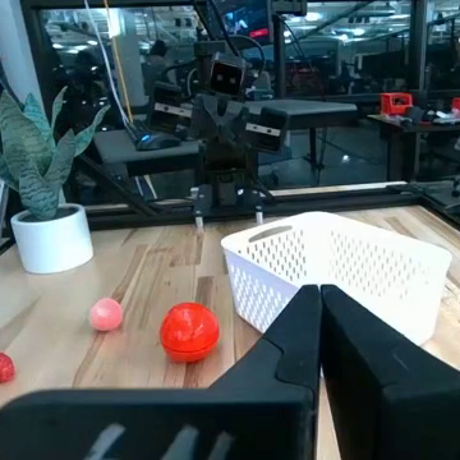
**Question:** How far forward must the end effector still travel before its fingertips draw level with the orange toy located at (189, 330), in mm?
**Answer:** Looks like 218mm.

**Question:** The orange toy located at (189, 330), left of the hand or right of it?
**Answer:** Left!

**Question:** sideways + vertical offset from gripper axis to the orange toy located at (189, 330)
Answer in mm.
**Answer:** Go 95mm to the left and 157mm down.

